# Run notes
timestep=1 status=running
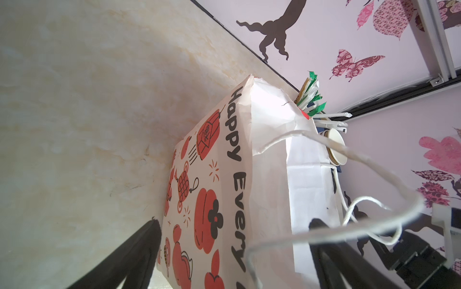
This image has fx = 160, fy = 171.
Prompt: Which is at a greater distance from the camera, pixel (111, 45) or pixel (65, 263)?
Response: Pixel (111, 45).

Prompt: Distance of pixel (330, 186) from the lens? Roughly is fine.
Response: 0.20m.

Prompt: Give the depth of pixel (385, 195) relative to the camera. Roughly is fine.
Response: 0.68m.

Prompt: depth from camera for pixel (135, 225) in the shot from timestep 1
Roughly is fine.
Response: 0.28m.

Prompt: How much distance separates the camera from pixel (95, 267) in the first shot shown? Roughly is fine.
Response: 0.06m.

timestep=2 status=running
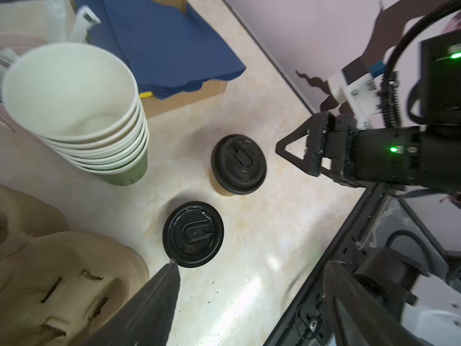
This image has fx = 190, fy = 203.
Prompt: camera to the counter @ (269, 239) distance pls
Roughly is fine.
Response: 0.37m.

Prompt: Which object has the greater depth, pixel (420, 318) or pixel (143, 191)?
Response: Pixel (143, 191).

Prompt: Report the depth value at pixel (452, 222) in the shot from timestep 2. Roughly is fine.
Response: 0.44m.

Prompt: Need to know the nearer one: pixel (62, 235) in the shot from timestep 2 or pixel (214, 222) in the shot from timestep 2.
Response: Pixel (62, 235) in the shot from timestep 2.

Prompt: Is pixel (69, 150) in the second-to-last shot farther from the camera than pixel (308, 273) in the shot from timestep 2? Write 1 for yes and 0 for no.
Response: 0

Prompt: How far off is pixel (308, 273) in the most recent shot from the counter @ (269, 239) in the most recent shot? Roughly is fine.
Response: 0.10m.

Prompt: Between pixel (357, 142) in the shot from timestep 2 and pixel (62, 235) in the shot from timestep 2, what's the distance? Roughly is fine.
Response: 0.31m.

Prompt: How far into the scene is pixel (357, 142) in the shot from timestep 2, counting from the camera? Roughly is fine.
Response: 0.20m.

